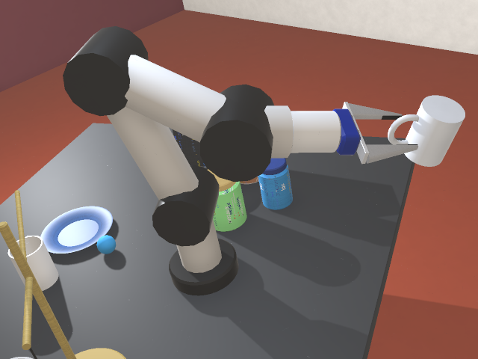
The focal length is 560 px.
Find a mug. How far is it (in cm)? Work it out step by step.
Pixel: (430, 129)
Edges: (408, 158), (441, 96)
Size in pixels = √((441 − 408)² + (158 − 96)²) = 70 px
Physical size ≈ 10.7 cm
Distance = focal length × physical size ÷ size in pixels = 560 × 10.7 ÷ 70 = 85.6 cm
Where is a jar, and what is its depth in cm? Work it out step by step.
Pixel: (275, 185)
Edges: (260, 186), (290, 181)
Size in pixels = √((290 − 260)² + (186 − 181)²) = 30 px
Physical size ≈ 6.4 cm
Distance = focal length × physical size ÷ size in pixels = 560 × 6.4 ÷ 30 = 119.5 cm
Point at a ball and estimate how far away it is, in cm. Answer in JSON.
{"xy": [106, 244], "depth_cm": 116.6}
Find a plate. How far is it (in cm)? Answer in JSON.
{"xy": [76, 229], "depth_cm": 127.7}
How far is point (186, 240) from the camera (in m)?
0.977
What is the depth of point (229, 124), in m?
0.749
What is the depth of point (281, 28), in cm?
404.5
